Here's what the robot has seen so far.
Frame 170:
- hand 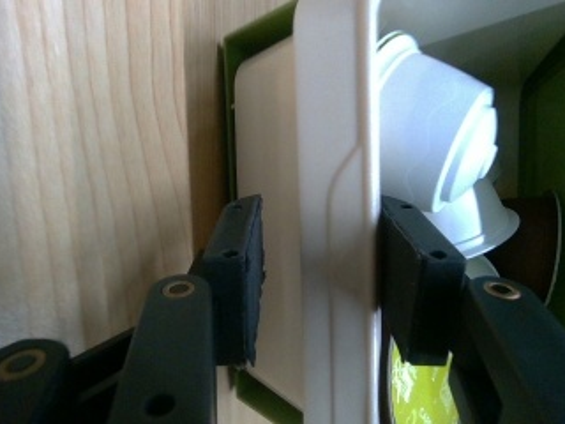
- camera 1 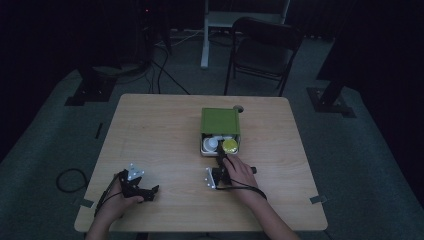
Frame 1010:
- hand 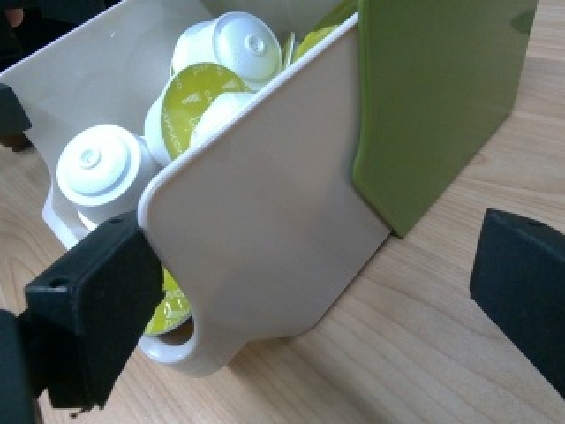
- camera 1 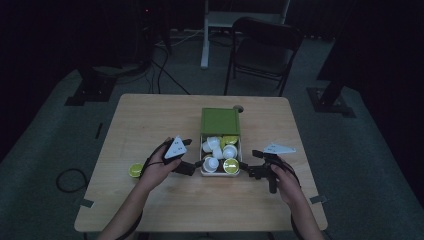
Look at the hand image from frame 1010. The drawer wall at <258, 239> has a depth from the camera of 0.105 meters.
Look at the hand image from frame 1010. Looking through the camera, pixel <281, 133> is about 0.094 meters away.
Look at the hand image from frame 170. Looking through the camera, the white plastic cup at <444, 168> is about 0.098 meters away.
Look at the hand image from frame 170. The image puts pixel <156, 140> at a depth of 0.111 meters.
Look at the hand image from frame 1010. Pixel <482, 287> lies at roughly 0.088 meters from the camera.
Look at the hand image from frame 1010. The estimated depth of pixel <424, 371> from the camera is 0.149 meters.
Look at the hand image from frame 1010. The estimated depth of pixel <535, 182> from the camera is 0.195 meters.
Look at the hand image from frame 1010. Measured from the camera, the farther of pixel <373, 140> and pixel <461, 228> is pixel <461, 228>.
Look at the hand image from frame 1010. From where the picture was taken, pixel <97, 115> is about 0.182 meters away.
